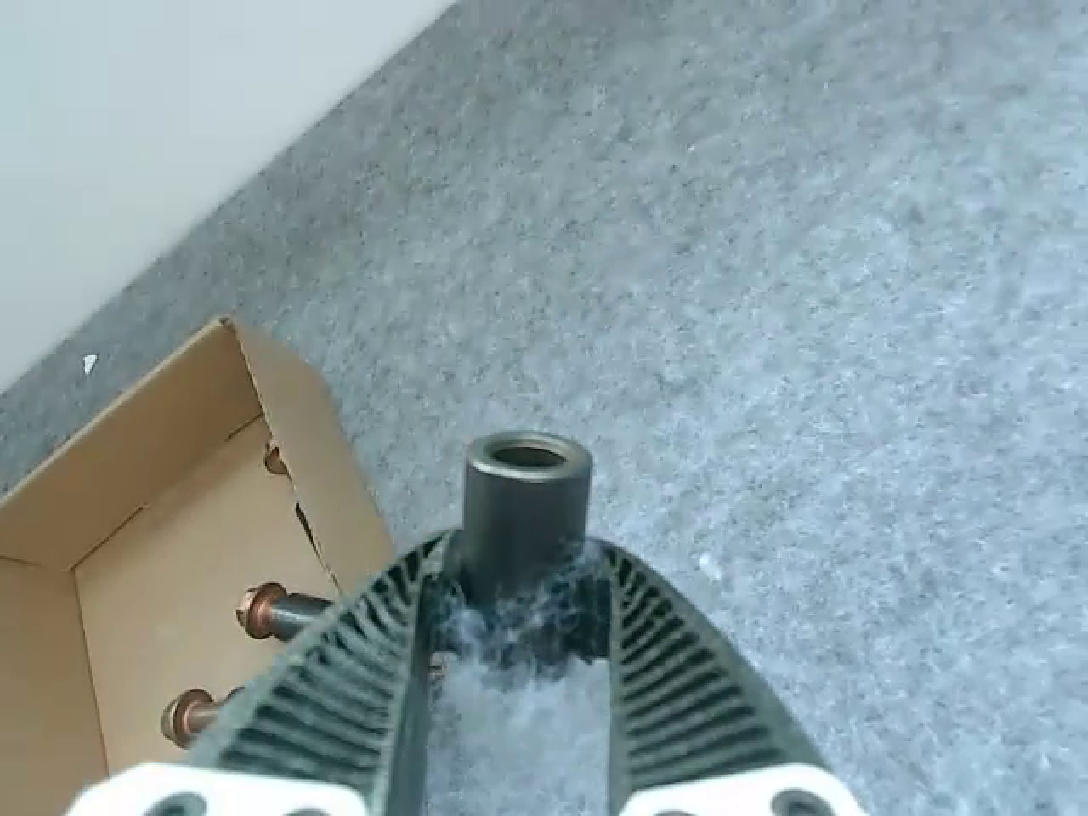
- How far should the jaws open to grab the dark sleeve? Use a full sentence.
- The width of the dark sleeve is 1.8 centimeters.
- How far does the dark sleeve lie from the point of view of this shot? Use a full sentence.
- The depth at the dark sleeve is 10.7 centimeters.
